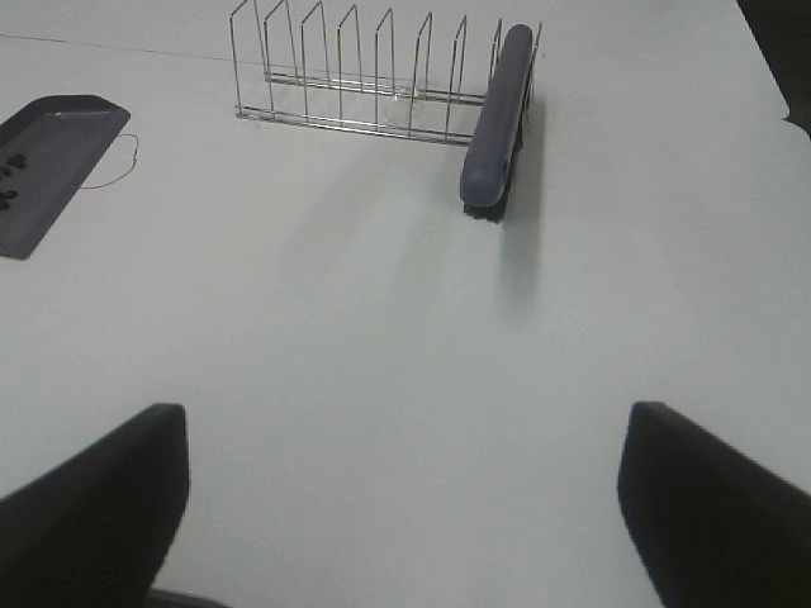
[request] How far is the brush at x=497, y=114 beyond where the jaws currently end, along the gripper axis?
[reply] About 375 millimetres along the axis.
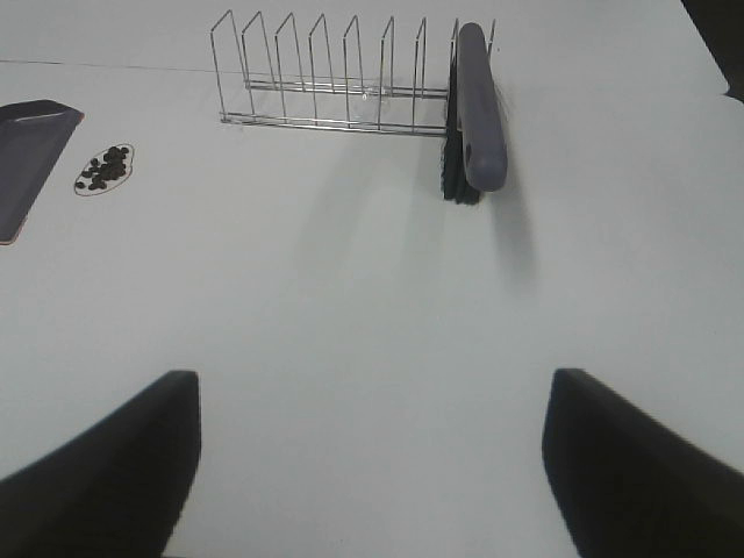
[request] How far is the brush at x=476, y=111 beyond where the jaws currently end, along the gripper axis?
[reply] About 344 millimetres along the axis.
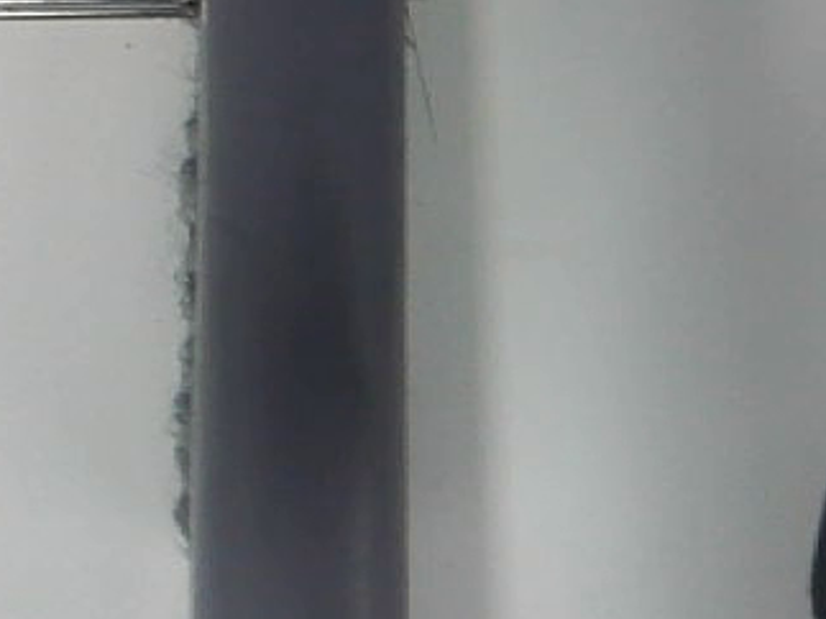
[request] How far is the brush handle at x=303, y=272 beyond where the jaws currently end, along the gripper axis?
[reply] About 50 millimetres along the axis.
